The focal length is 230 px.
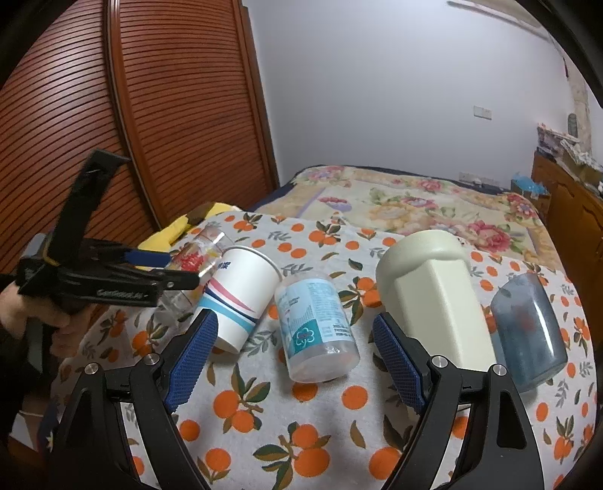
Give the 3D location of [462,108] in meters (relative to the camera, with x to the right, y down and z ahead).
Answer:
(1.326, -1.120, 1.221)

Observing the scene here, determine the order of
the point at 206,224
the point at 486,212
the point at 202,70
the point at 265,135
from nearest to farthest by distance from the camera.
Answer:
the point at 206,224, the point at 202,70, the point at 486,212, the point at 265,135

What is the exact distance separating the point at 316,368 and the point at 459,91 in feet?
6.839

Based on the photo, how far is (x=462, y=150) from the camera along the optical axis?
1.432 metres

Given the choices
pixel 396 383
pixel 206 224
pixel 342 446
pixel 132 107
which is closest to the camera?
pixel 396 383

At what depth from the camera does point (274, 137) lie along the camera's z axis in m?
2.137

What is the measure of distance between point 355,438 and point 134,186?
2.721 ft

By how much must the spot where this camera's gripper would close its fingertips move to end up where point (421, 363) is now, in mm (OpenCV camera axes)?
(47, 7, -58)

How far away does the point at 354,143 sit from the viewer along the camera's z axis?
73.00 inches

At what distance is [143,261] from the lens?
0.220 metres

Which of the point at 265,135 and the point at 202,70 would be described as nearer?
the point at 202,70

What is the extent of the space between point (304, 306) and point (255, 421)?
104mm

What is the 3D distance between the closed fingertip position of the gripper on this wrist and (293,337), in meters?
0.037

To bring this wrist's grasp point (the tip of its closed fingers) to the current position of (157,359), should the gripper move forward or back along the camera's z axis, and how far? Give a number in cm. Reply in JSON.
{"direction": "back", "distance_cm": 5.9}

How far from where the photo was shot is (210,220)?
0.416 meters

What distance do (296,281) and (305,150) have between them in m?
2.149

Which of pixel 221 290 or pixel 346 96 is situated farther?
pixel 346 96

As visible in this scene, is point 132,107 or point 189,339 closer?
point 189,339

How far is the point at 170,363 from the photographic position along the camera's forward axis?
0.070 meters

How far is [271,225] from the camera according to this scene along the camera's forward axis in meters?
0.371

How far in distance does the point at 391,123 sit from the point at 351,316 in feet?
6.305

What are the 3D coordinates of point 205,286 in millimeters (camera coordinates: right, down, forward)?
(-97, 39, 234)

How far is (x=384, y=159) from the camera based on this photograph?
182.3cm

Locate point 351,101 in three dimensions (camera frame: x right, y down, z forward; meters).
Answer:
(0.473, -1.244, 1.624)

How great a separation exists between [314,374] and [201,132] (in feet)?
3.015

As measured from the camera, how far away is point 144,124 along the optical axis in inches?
21.68

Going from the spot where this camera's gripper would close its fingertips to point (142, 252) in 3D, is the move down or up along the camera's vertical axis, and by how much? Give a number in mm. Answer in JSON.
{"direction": "up", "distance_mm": 34}
